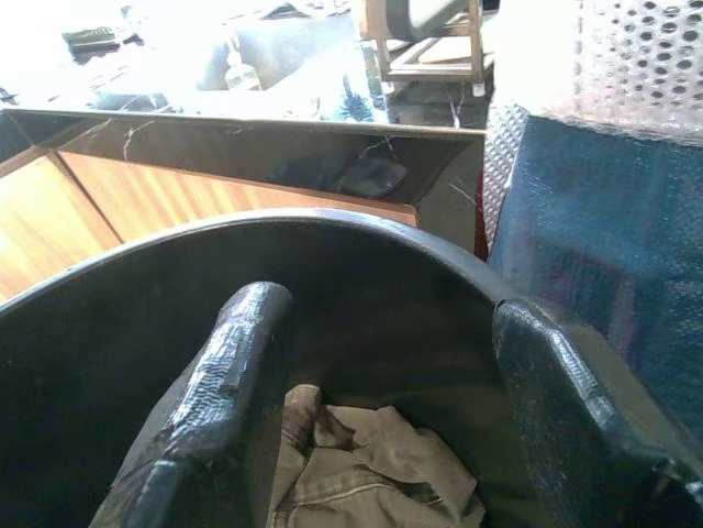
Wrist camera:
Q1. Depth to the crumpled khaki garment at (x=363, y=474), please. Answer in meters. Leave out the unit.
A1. 0.244

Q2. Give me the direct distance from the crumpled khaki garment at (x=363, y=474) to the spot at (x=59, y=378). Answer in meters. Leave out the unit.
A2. 0.174

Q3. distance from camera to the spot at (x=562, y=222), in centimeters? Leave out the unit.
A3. 27.9

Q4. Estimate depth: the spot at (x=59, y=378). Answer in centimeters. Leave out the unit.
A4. 24.4

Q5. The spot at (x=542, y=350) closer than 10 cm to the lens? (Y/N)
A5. Y

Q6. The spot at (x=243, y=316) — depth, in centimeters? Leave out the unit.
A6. 7.8

